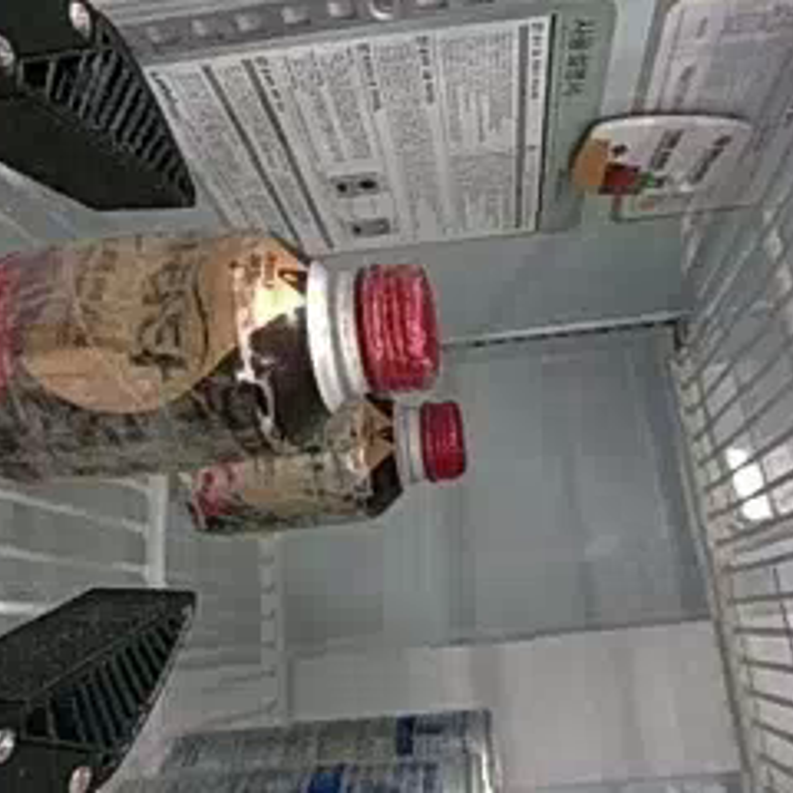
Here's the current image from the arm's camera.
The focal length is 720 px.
(1) which is smaller irl, the red cap @ 398,315 or the bottle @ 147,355
Answer in JSON.
Solution: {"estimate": "red cap"}
(2) camera frame: the location of the red cap @ 398,315 relative to the bottle @ 147,355, as left/right, up/down, forward/back distances? Answer in cm. Round it. Count left and down and forward as positive. Answer in JSON.
Solution: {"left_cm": -6, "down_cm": -1, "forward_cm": 1}
